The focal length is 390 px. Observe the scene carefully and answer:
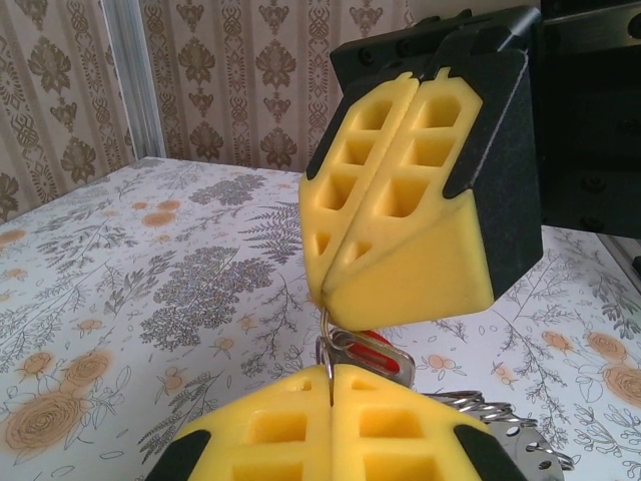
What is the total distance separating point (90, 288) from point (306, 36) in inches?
18.38

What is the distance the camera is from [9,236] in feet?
1.457

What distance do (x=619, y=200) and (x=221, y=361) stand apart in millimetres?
262

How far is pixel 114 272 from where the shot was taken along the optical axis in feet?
1.274

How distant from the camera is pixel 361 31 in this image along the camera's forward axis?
57.2cm

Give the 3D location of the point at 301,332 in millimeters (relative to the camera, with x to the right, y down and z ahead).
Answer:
(-18, 75, 320)

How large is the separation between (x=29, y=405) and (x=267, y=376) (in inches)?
6.14

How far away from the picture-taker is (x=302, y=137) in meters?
0.673

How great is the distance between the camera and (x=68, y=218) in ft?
1.599

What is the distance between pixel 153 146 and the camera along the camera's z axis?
2.436 feet

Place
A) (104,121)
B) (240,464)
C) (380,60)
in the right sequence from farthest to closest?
(104,121), (380,60), (240,464)

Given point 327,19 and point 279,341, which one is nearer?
point 279,341

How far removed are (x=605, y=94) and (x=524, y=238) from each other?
4.2 centimetres

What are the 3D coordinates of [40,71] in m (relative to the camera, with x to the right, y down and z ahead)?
(-0.391, -0.234, 0.533)

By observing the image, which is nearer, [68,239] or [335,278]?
[335,278]

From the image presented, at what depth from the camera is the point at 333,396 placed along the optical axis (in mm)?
74

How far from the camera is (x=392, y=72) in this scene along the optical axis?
11.1 centimetres

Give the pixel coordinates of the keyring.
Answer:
(330, 351)
